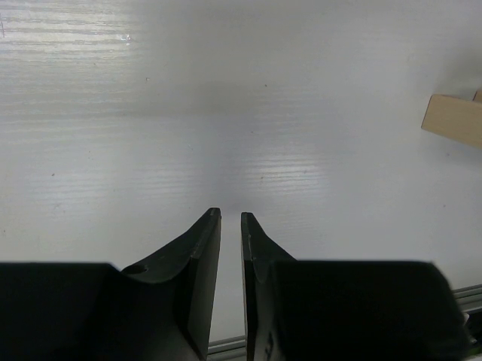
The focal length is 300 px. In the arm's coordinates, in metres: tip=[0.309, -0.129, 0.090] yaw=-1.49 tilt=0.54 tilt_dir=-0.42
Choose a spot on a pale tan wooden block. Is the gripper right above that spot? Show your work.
Pale tan wooden block: pixel (454, 118)
Spot straight below the gripper: (204, 163)
Gap right in the image ≈ 0.191 m
Gap up in the image ≈ 0.031 m
Image right, in the arm's axes = (cos(yaw), sin(yaw)) = (cos(-1.49), sin(-1.49)) = (0.081, -0.997)
Image up, in the arm's axes = (-sin(yaw), cos(yaw)) = (0.997, 0.081)
Move = gap right × image right + gap up × image up = 0.191 × (0.081, -0.997) + 0.031 × (0.997, 0.081) = (0.046, -0.188) m
Goal = tip + move = (0.309, -0.129) + (0.046, -0.188) = (0.355, -0.317) m
Distance to move = √(0.046² + (-0.188)²) = 0.194 m
Lined up (within 0.02 m)? 0.194 ≥ 0.02, so no
